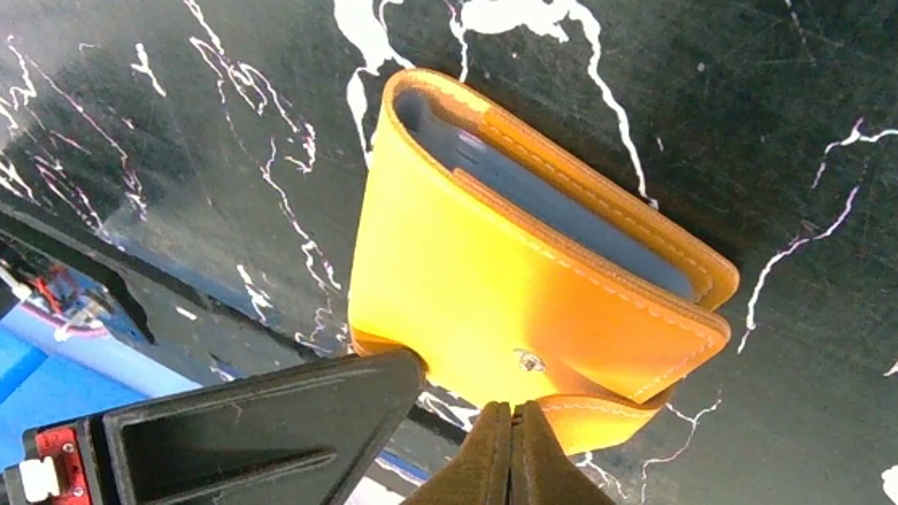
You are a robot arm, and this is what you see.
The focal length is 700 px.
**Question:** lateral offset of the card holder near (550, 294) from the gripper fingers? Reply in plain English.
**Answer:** The horizontal offset in the image from the tool tip to the card holder is 0.008 m to the right.

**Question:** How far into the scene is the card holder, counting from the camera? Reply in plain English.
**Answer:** From where the picture was taken, the card holder is about 0.135 m away.

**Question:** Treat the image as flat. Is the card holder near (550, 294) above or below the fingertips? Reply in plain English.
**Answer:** In the image, the card holder near (550, 294) is above the fingertips.

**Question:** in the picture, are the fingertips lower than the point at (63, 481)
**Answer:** No.

